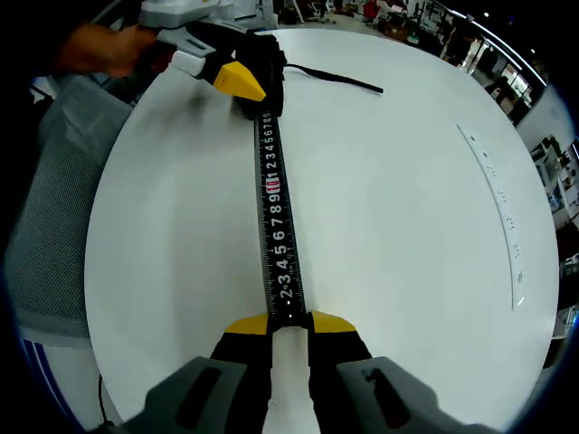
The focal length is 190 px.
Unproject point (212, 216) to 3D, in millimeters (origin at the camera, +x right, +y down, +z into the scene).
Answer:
(-65, -5, 146)

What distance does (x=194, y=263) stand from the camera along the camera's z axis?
13.4cm

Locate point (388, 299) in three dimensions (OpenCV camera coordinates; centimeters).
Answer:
(7.2, 5.7, 12.2)

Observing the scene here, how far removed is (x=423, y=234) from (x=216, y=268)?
0.563 feet

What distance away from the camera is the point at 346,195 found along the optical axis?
0.149 meters

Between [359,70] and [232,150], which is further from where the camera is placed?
[359,70]

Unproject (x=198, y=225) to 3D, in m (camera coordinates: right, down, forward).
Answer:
(-0.077, 0.002, 0.144)

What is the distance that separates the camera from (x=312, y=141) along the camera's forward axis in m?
0.167

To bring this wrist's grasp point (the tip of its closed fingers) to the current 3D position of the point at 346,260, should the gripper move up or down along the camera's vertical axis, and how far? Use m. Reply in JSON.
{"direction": "up", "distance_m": 0.035}

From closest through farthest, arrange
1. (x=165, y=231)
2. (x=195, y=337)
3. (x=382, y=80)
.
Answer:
(x=195, y=337) → (x=165, y=231) → (x=382, y=80)

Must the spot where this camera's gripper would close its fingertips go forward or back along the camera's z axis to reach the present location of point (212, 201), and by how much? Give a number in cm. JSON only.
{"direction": "forward", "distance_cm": 2.5}

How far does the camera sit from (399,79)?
21.9 centimetres

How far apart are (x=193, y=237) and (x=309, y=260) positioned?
0.310 feet

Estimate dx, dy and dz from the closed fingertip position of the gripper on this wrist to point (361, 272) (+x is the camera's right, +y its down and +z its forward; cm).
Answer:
(4.6, -2.6, 0.4)

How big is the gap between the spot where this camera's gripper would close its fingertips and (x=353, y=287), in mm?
43

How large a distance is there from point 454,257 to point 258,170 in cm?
19.4

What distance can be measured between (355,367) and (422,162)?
0.197m

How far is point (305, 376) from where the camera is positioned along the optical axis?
0.106m

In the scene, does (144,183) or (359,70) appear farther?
(359,70)

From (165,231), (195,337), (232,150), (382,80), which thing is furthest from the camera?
(382,80)

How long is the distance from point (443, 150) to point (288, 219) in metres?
0.211

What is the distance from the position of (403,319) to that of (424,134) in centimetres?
20.7

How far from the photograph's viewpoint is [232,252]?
13.7cm

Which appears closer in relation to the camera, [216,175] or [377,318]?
[377,318]

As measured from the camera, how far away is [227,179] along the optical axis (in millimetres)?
157

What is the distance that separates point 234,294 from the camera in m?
0.127

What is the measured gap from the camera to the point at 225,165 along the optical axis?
16.2 cm
